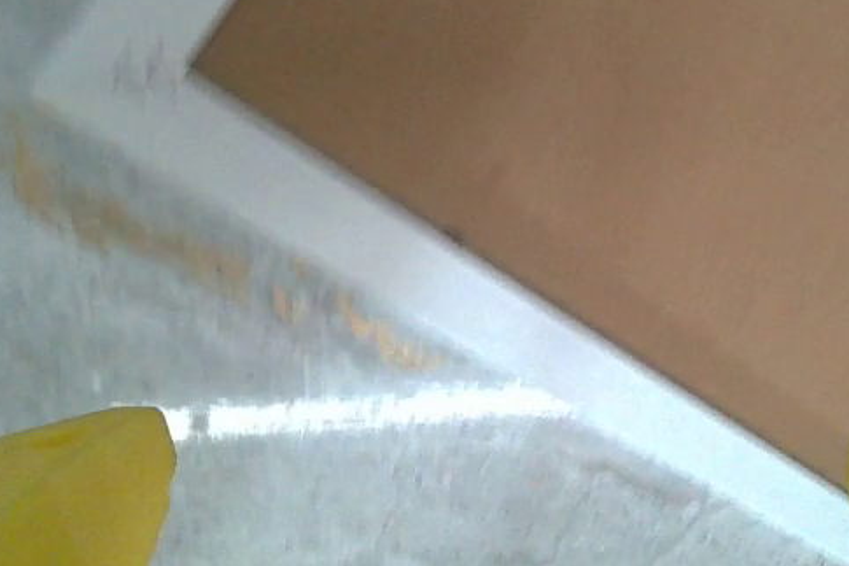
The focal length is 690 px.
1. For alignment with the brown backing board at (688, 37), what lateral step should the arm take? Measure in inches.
1.9 inches right
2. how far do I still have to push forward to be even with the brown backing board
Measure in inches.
4.7 inches
